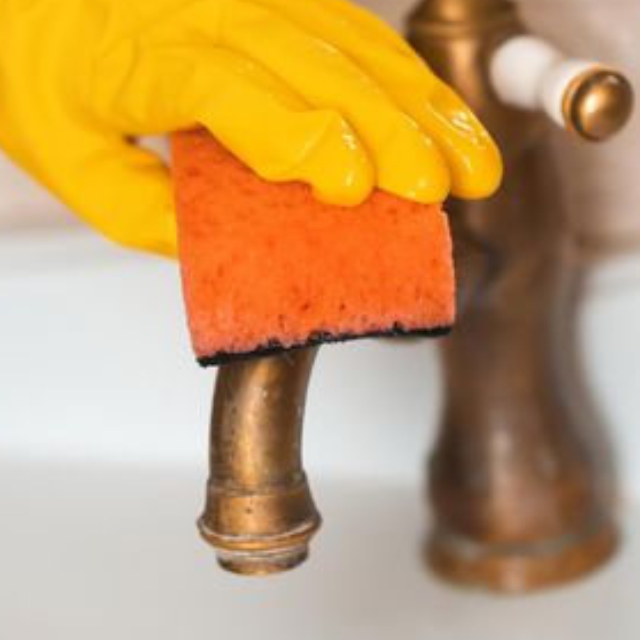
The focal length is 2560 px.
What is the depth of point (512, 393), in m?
0.78
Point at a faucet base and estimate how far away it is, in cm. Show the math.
Pixel: (521, 558)
Opposite edges: (430, 565), (618, 547)
Apparent span = sqrt((618 - 430)^2 + (565 - 547)^2) = 189 px
Actual span ≈ 5.8 cm
Depth = focal length * actual span / apparent span = 2560 * 5.8 / 189 = 78.6 cm
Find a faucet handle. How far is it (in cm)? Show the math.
Pixel: (560, 86)
Opposite edges: (492, 56), (629, 115)
Apparent span = sqrt((629 - 492)^2 + (115 - 56)^2) = 149 px
Actual span ≈ 4.0 cm
Depth = focal length * actual span / apparent span = 2560 * 4.0 / 149 = 68.7 cm
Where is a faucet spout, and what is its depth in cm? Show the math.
Pixel: (260, 466)
Opposite edges: (255, 574), (264, 356)
Apparent span = sqrt((264 - 255)^2 + (574 - 356)^2) = 218 px
Actual span ≈ 5.4 cm
Depth = focal length * actual span / apparent span = 2560 * 5.4 / 218 = 63.4 cm
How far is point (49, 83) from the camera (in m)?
0.71
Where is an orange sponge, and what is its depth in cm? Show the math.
Pixel: (299, 260)
Opposite edges: (180, 235), (453, 294)
Apparent span = sqrt((453 - 180)^2 + (294 - 235)^2) = 279 px
Actual span ≈ 6.8 cm
Depth = focal length * actual span / apparent span = 2560 * 6.8 / 279 = 62.4 cm
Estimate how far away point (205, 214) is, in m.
0.63
